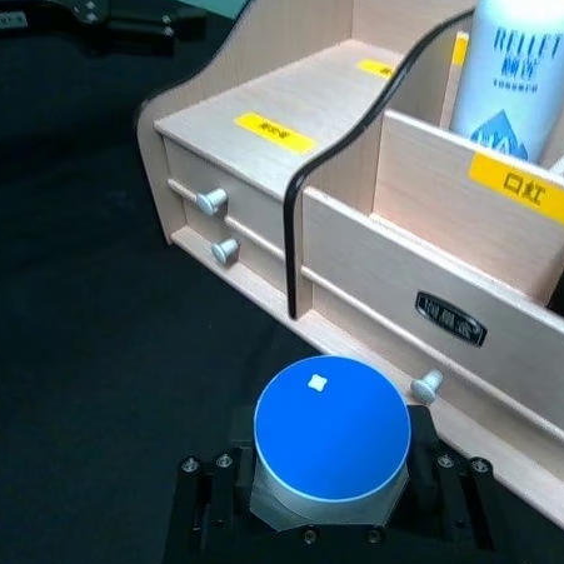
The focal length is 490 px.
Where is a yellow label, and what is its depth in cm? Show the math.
Location: (543, 196)
Edge pixels: (521, 204), (535, 177)
Span in pixels = sqrt((535 - 521)^2 + (204 - 177)^2) = 30 px
True span: about 1.3 cm
Depth = focal length * true span / span in pixels = 490 * 1.3 / 30 = 21.2 cm
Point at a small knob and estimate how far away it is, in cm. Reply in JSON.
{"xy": [209, 203], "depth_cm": 25.5}
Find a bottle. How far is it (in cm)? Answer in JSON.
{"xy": [534, 13], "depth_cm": 17.4}
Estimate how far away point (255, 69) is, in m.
0.304
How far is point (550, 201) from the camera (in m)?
0.196
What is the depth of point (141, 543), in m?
0.194
